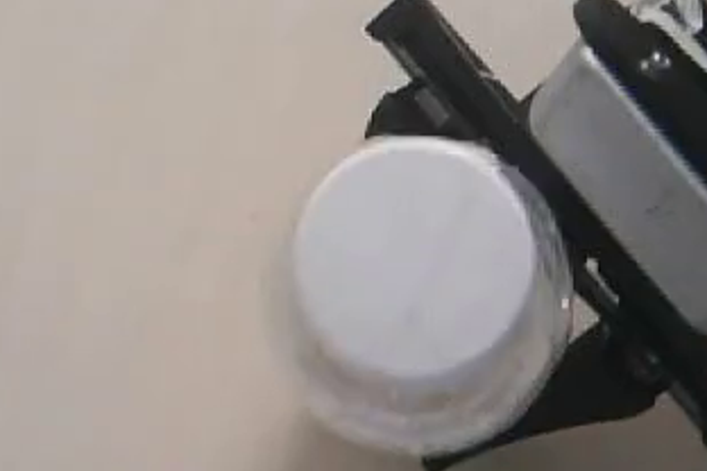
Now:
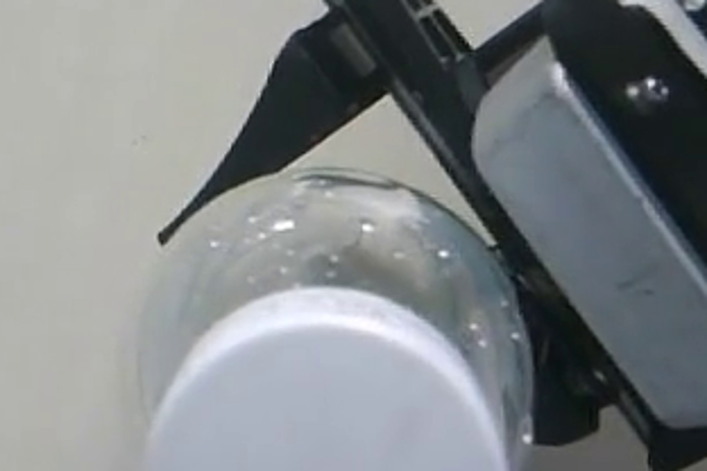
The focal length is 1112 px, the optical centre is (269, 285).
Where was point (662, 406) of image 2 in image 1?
[693, 312]
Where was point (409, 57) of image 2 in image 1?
[476, 101]
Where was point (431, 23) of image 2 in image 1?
[492, 82]
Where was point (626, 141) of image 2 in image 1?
[640, 95]
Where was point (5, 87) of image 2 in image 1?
[139, 183]
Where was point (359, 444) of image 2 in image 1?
[458, 219]
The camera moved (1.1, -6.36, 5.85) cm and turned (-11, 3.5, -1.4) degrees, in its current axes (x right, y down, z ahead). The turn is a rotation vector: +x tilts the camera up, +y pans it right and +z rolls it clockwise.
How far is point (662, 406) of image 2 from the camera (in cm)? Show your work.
In image 1: (693, 312)
Lens distortion: small
With the camera's turn undone = (693, 312) rotated by (11, -3.5, 1.4) degrees = (623, 108)
Shift in y = 108 - 406 = -298 px
Pixels from centre = 108 - 285 = -177 px
Depth = (focal length × move down - pixels from centre × move ahead) / shift = (1112 × (-6.36) - (-177) × 5.85) / (-298) = (-7072.32 - (-1035.45)) / (-298) = -6036.87 / (-298) = 20.3 cm
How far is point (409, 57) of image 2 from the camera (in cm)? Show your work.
In image 1: (476, 101)
Lens distortion: small
With the camera's turn undone = (476, 101) rotated by (11, -3.5, 1.4) degrees = (422, -121)
Shift in y = -121 - 57 = -178 px
Pixels from centre = -121 - 285 = -406 px
Depth = (focal length × move down - pixels from centre × move ahead) / shift = (1112 × (-6.36) - (-406) × 5.85) / (-178) = (-7072.32 - (-2375.1)) / (-178) = -4697.22 / (-178) = 26.4 cm
